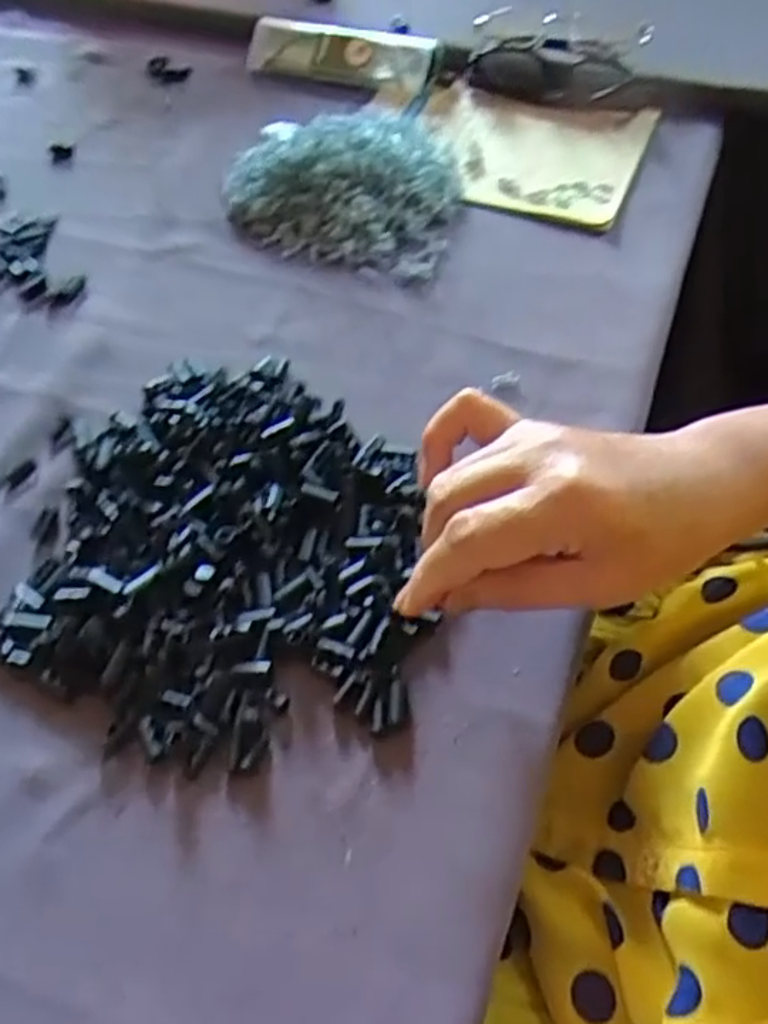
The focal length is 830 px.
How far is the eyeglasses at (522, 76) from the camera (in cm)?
62.5
